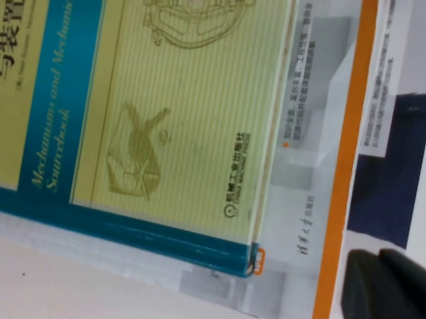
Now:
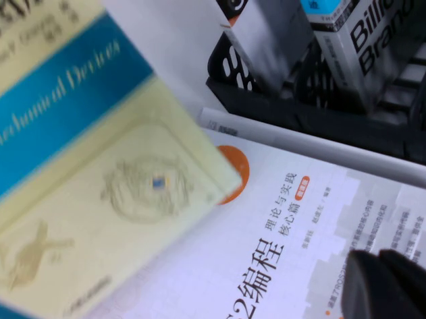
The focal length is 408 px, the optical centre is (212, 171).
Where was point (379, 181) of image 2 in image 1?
out of view
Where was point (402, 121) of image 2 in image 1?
out of view
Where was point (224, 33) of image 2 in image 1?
out of view
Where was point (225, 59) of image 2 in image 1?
out of view
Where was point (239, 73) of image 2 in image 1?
out of view
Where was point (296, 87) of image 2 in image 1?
out of view
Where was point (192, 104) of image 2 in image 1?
out of view
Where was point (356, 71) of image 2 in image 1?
out of view
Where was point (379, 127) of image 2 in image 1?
out of view
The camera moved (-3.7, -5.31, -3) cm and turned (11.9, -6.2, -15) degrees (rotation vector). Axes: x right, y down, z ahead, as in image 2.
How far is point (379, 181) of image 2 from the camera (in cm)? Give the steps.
Same point in image 1: out of view, so can't triangulate
Depth ≈ 27.4 cm
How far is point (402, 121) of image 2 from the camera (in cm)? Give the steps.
Same point in image 1: out of view, so can't triangulate
Depth ≈ 35.2 cm
